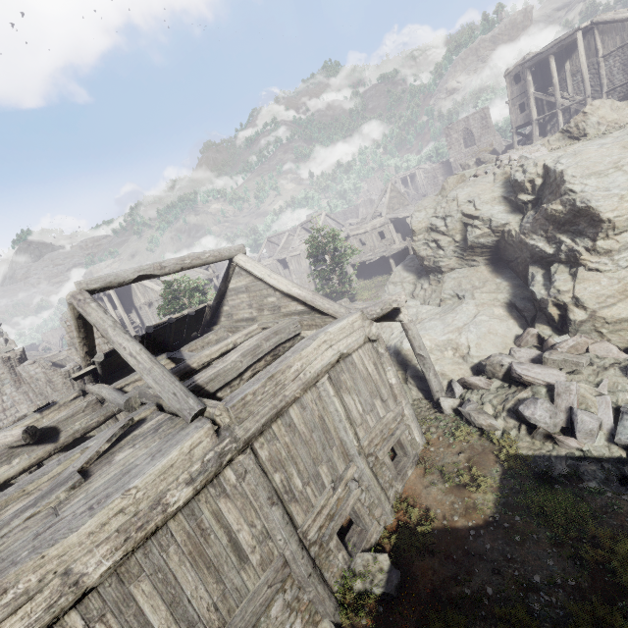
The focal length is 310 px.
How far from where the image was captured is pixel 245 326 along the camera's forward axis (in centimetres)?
1180

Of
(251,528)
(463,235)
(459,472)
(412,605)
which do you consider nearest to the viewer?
(251,528)

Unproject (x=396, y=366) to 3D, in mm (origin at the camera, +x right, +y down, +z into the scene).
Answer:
(3476, 2201, 13164)

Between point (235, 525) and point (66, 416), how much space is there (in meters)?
6.85

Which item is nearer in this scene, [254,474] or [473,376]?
[254,474]

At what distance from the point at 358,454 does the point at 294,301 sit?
4695 millimetres

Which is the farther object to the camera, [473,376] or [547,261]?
[547,261]

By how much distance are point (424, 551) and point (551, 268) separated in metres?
9.80

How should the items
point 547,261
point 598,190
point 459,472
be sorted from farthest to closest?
point 547,261 > point 598,190 > point 459,472

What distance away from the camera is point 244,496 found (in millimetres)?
5488

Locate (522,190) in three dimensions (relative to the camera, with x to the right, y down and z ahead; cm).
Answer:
(836, -494, 1259)

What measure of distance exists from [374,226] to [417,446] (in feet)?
87.8

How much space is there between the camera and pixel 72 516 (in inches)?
163

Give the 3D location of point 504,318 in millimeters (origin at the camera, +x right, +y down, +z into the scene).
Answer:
(7697, 178, 12664)

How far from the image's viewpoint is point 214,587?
4.95 m

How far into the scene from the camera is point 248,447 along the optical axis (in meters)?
5.67

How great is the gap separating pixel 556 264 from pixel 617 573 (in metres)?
8.86

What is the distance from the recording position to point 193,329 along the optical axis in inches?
549

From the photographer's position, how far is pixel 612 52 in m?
27.1

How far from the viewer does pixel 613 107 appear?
14.2 metres

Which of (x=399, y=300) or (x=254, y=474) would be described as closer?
(x=254, y=474)

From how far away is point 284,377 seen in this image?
20.9 ft

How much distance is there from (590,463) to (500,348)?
4.94 meters
